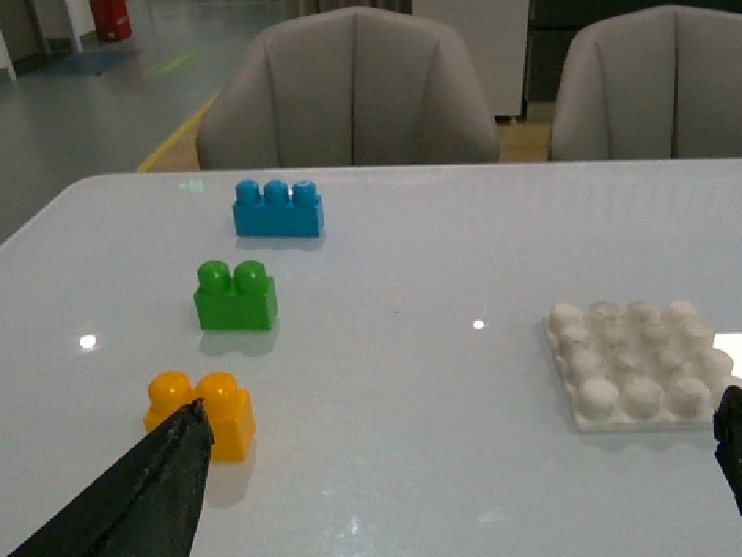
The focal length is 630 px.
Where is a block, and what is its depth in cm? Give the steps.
Location: (279, 213)
Edge pixels: (233, 208), (321, 208)
Size in the image = 321 - 233 = 88 px
Real size ~ 10.1 cm
Distance = focal length * real size / size in the image = 630 * 10.1 / 88 = 72.3 cm
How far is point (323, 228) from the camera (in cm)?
73.8
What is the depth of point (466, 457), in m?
0.431
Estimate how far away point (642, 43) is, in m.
1.024
